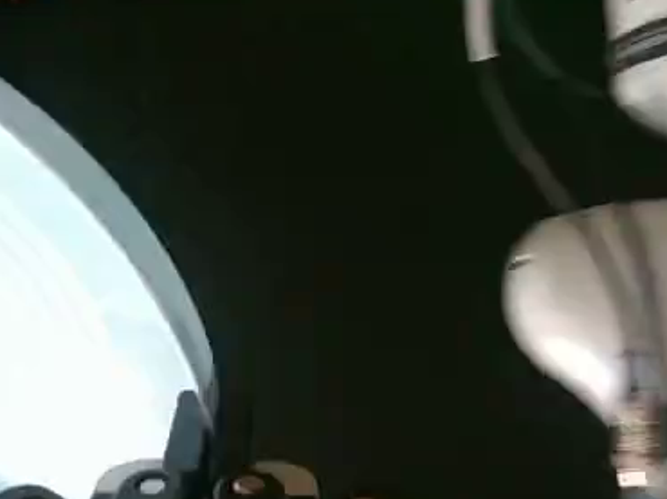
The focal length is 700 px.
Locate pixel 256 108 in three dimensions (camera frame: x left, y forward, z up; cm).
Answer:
(7.7, 68.3, 14.0)

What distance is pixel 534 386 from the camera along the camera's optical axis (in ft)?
2.05

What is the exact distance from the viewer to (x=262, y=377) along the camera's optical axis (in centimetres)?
67.3

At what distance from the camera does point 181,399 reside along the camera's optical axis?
0.14 metres

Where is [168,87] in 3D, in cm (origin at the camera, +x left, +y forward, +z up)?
(17.1, 70.1, 16.8)

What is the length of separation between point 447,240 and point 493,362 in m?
0.11

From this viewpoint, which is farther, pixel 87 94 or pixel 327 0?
pixel 87 94

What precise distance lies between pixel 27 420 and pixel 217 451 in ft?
0.32

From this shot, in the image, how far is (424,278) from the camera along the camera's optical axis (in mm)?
648

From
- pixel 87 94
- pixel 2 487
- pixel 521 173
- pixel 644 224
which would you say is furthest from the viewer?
pixel 87 94

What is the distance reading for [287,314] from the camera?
0.67m

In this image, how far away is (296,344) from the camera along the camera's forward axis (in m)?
0.67

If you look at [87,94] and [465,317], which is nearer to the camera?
[465,317]

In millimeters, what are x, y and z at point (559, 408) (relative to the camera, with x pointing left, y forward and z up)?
(-186, 620, -131)

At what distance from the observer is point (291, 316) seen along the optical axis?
67.0cm

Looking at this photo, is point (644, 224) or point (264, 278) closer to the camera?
point (644, 224)

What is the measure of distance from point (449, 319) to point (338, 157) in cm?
18.0

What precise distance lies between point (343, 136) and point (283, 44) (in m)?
0.11

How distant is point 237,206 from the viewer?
683mm

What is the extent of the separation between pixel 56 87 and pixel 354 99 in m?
0.33

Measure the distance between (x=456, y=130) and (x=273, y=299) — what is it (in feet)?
0.77

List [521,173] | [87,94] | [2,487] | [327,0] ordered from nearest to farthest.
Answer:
[2,487]
[521,173]
[327,0]
[87,94]

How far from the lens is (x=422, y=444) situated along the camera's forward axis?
644 millimetres
